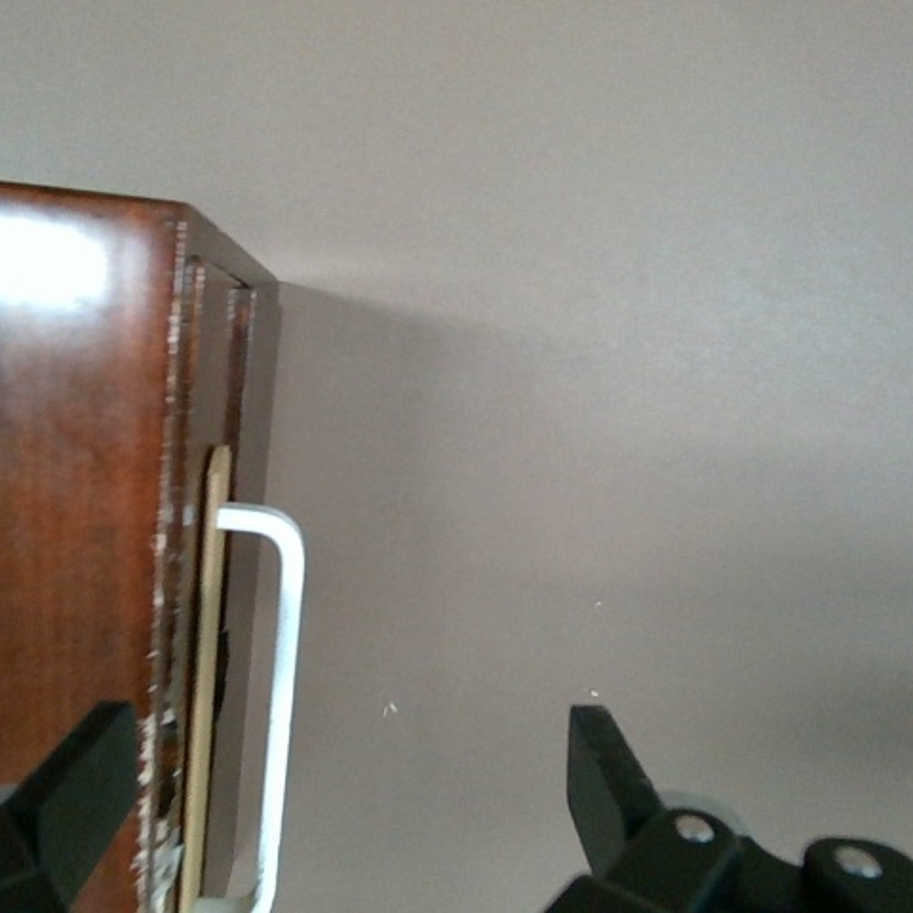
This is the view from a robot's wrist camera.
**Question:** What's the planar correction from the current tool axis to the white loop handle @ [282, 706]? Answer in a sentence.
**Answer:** It's 1.3 inches to the left and 1.4 inches down in the gripper's frame.

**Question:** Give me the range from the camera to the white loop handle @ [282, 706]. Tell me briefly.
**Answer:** It's 10.5 inches away.

